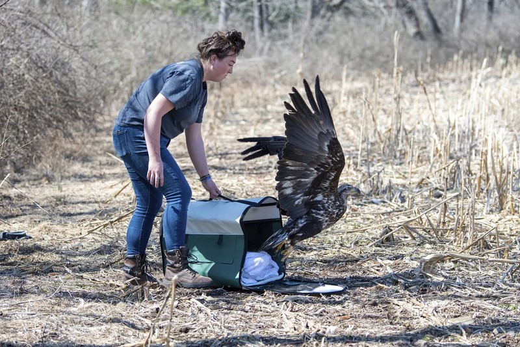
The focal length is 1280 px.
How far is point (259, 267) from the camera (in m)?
9.328
